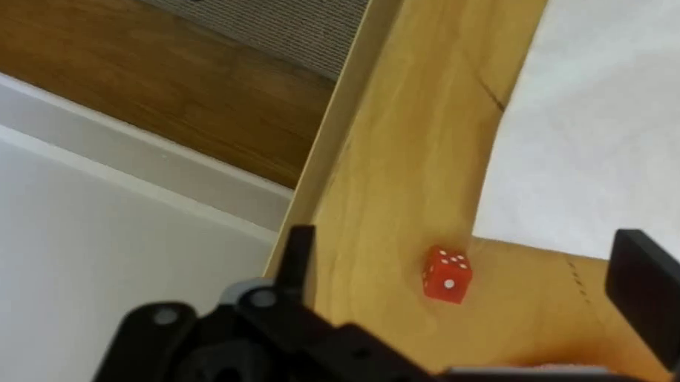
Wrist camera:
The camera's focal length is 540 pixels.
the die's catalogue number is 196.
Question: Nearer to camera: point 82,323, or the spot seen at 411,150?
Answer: the spot seen at 411,150

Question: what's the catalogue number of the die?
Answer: the die's catalogue number is 196.

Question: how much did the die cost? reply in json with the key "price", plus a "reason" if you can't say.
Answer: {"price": null, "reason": "can't tell the price from a photo"}

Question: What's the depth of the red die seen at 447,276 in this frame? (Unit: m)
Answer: 0.208 metres

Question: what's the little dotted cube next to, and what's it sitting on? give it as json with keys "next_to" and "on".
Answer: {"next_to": "the corner of a white sheet that looks like paper or cloth", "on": "a wooden surface"}

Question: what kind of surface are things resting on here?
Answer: they're on a light, yellowish wooden surface.

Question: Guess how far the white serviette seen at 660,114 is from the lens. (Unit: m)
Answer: 0.193 metres

